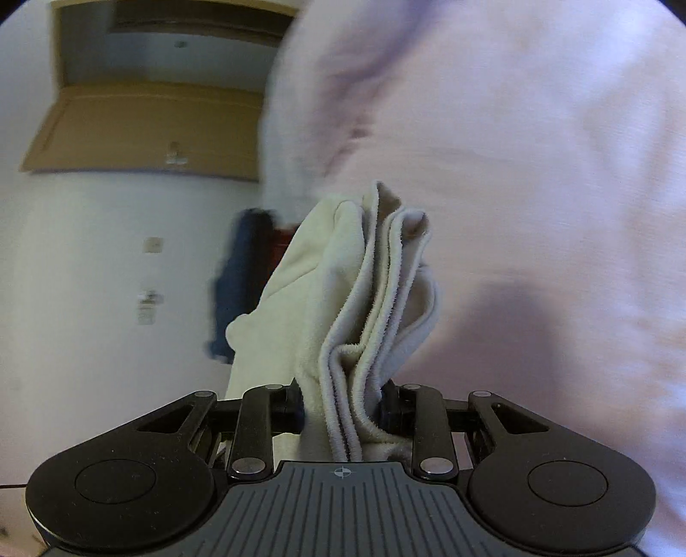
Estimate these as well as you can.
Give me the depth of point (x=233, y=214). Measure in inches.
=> 67.3 inches
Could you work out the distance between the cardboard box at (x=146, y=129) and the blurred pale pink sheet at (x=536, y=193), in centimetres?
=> 200.3 centimetres
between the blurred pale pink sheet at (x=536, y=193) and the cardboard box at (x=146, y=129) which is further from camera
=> the cardboard box
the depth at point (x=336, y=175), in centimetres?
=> 56.5 centimetres
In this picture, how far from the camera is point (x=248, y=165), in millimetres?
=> 1758 millimetres
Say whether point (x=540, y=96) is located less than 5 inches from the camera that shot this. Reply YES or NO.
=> NO
